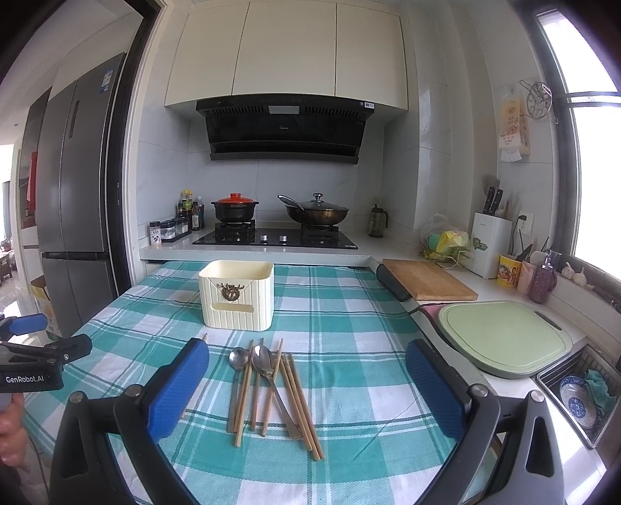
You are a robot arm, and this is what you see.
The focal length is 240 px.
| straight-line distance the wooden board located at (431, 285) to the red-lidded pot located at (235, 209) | 92.5 centimeters |
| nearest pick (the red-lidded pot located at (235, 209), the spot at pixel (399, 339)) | The spot at pixel (399, 339) |
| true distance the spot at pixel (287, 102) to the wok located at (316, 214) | 57.3 centimeters |
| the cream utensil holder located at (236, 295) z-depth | 48.1 centimeters |
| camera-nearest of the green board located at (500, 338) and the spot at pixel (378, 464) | The spot at pixel (378, 464) |
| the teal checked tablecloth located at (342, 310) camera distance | 62.6 centimeters |
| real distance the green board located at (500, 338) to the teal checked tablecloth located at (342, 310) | 41.0 centimeters |
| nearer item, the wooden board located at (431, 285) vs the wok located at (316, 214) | The wooden board |
